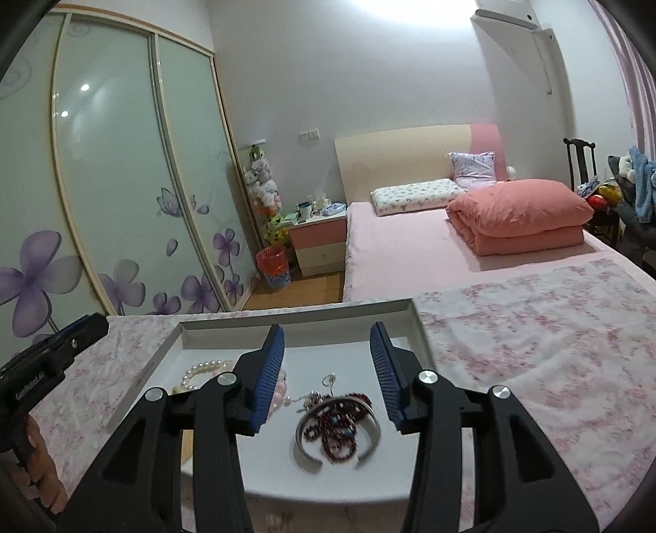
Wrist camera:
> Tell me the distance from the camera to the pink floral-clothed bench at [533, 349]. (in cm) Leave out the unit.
19
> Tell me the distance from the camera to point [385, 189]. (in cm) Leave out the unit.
186
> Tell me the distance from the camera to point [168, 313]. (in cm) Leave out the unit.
114
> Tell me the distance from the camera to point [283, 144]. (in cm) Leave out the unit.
196
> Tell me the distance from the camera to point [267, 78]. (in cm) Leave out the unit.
169
